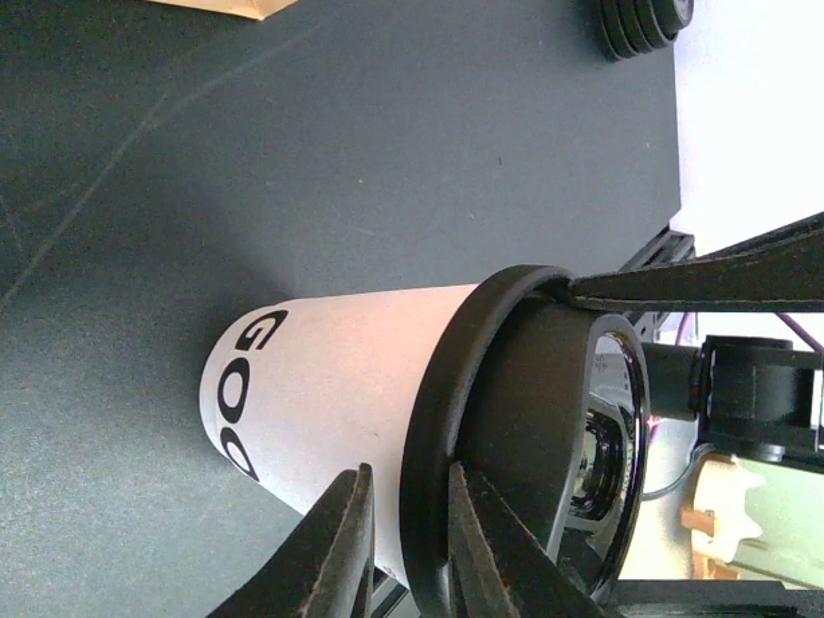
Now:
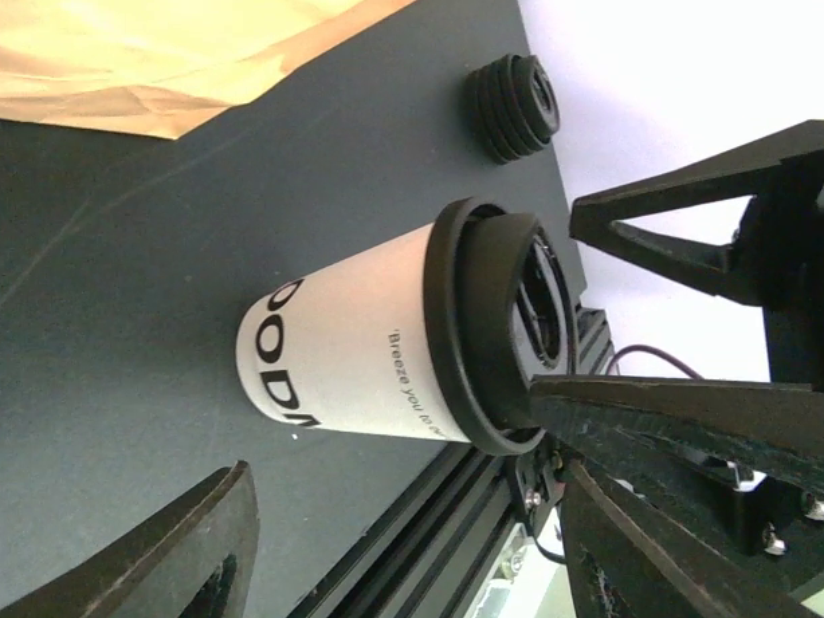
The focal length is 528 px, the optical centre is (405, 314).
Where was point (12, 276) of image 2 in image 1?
[92, 176]
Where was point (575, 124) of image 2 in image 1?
[707, 15]
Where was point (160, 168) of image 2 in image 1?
[244, 54]
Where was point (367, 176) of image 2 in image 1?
[465, 70]
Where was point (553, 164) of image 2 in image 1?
[670, 62]
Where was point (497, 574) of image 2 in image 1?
hidden
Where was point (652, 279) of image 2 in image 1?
[757, 207]
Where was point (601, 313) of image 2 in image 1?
[690, 238]
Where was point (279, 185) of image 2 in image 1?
[370, 79]
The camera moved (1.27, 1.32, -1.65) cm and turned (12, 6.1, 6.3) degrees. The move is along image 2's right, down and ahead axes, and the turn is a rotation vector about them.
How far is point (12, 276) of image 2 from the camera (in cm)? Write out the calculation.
In image 1: (92, 176)
Lens distortion: small
Corrected for the turn = (92, 176) rotated by (-12, -6.1, -6.3) degrees = (12, 323)
Disparity in y = 323 − 276 = 47 px
Pixels from centre = 323 − 314 = 9 px
Depth = (focal length × move down − pixels from centre × move ahead) ÷ disparity = (528 × 1.32 − 9 × (-1.65)) ÷ 47 = (696.96 − (-14.85)) ÷ 47 = 711.81 ÷ 47 = 15.1 cm
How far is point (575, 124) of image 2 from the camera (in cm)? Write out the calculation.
In image 1: (707, 15)
Lens distortion: small
Corrected for the turn = (707, 15) rotated by (-12, -6.1, -6.3) degrees = (590, 134)
Disparity in x = 590 − 575 = 15 px
Pixels from centre = 590 − 405 = 185 px
Depth = (focal length × move right − pixels from centre × move ahead) ÷ disparity = (528 × 1.27 − 185 × (-1.65)) ÷ 15 = (670.56 − (-305.25)) ÷ 15 = 975.81 ÷ 15 = 65.1 cm
